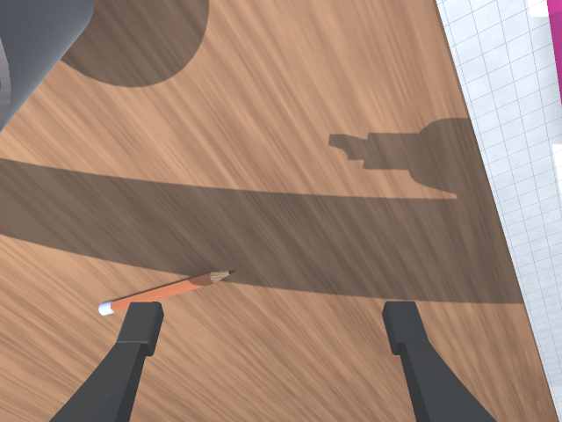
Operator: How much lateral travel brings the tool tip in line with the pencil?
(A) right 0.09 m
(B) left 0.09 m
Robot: B
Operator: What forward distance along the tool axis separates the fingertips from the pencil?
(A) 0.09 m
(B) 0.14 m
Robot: B
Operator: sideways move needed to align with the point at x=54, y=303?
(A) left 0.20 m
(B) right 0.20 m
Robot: A
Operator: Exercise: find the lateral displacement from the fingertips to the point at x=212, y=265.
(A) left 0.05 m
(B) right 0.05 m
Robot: A
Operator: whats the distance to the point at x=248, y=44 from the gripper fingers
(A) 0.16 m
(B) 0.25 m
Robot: A
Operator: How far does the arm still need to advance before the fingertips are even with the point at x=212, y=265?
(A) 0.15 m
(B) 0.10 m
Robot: A
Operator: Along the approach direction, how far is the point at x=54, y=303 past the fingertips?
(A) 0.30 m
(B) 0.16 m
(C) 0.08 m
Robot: B
